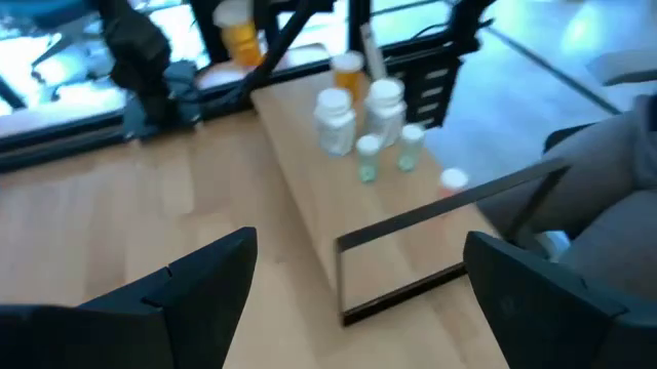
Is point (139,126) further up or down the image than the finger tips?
up
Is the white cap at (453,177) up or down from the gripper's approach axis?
down
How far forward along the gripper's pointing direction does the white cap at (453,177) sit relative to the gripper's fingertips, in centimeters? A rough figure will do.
24cm
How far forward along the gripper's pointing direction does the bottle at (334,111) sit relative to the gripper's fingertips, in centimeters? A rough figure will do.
31cm
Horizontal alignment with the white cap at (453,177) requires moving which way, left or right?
right
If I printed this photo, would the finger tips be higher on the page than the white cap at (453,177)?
no
